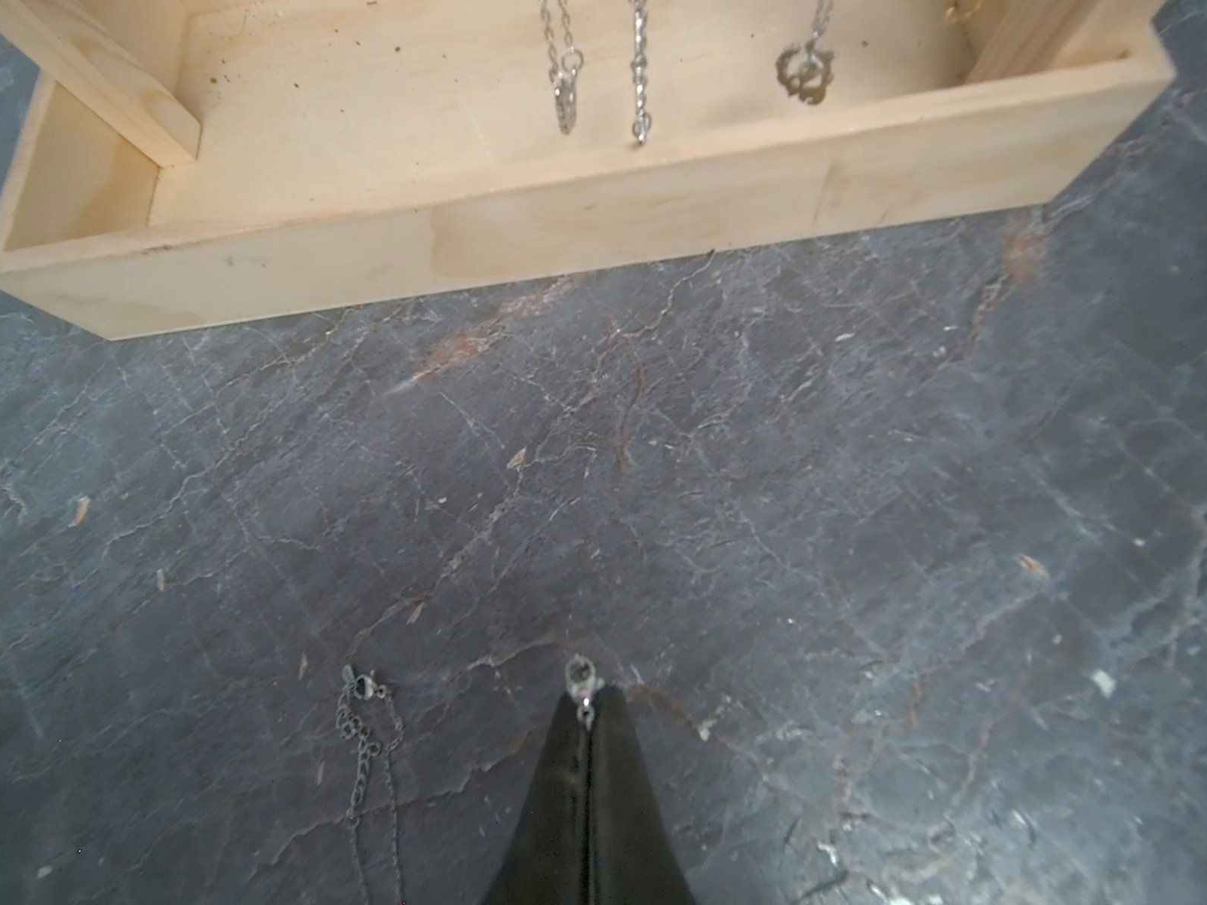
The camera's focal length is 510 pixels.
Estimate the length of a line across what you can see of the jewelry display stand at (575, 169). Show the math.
True span ≈ 30.3 cm
Edges: (10, 169), (1082, 169)
Span in pixels = 1082 - 10 = 1072 px
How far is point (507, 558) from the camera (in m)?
0.137
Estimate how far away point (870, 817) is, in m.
0.111
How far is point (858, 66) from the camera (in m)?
0.163
